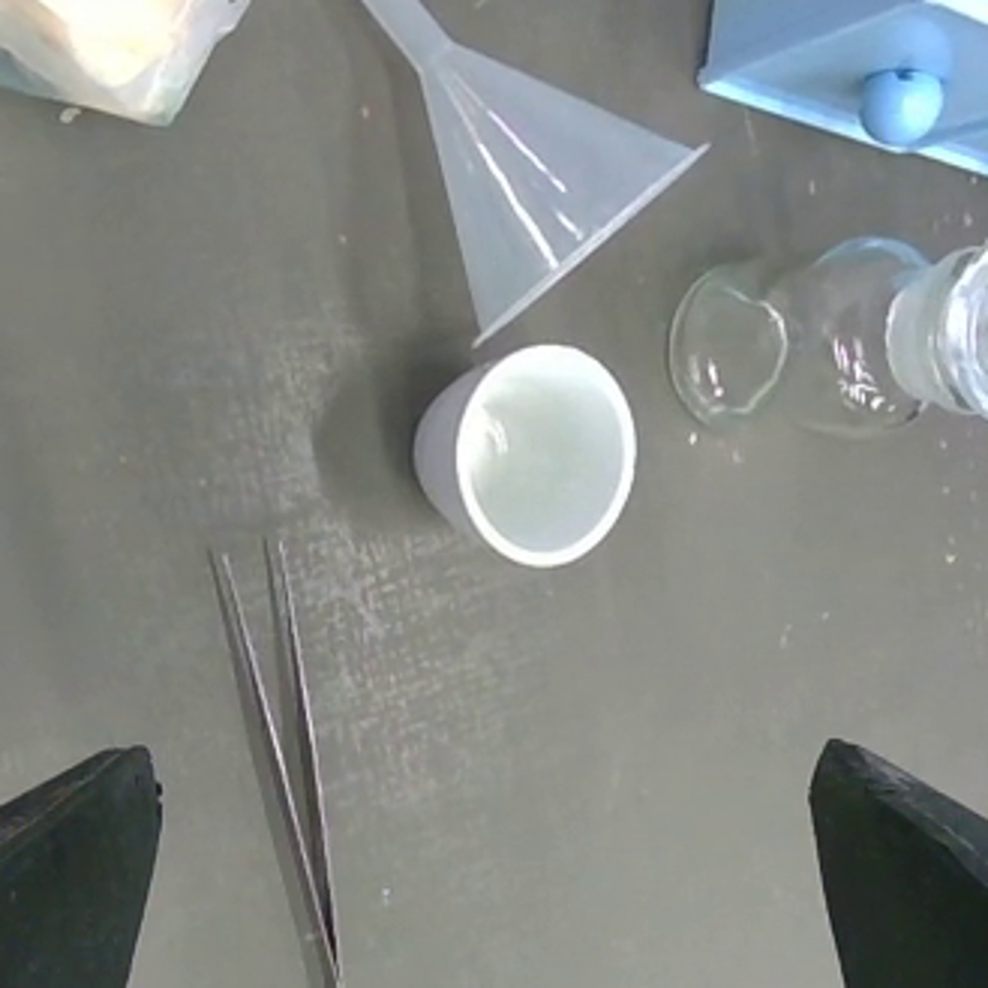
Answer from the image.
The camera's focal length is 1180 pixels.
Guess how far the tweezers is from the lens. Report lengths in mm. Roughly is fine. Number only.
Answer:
276
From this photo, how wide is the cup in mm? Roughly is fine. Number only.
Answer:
46
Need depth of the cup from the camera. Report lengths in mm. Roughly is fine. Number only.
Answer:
270
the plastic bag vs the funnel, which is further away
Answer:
funnel
